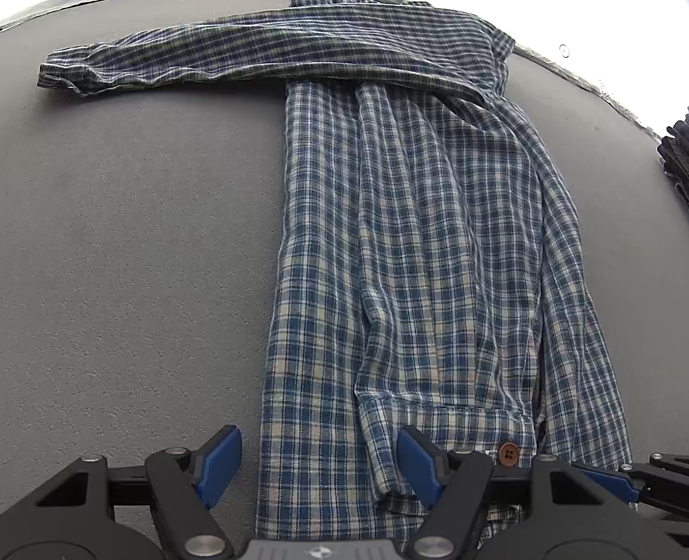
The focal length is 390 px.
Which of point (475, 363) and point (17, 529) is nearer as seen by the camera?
point (17, 529)

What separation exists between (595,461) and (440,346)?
0.451 feet

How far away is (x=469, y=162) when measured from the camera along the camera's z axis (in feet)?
0.887

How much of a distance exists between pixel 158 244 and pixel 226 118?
4.81 inches

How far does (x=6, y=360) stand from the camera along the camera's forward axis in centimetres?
13.7

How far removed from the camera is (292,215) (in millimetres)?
199

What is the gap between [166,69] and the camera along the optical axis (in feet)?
0.875

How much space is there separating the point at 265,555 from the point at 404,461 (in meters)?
0.080

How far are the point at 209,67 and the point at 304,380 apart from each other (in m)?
0.277

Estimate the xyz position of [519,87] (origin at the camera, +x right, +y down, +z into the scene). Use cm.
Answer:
(25.1, -28.7, 47.0)

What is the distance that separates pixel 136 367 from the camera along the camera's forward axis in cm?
15.7

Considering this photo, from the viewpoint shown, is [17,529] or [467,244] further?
[467,244]

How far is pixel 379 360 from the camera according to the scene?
0.571 feet

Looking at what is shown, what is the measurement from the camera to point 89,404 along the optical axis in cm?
14.2

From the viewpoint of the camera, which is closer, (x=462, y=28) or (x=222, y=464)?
(x=222, y=464)

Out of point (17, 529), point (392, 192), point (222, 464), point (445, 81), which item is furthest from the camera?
point (445, 81)

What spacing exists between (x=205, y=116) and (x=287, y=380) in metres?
0.212

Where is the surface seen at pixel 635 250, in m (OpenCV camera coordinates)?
(0.326, -0.049, 0.345)

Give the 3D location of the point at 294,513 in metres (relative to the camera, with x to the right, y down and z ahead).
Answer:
(-0.019, 0.091, 0.131)

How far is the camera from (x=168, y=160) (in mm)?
226

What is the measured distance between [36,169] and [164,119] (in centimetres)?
10.1

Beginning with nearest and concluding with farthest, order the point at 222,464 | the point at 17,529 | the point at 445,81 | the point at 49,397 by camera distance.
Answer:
1. the point at 17,529
2. the point at 222,464
3. the point at 49,397
4. the point at 445,81

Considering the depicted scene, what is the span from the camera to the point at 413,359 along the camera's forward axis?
0.184 meters
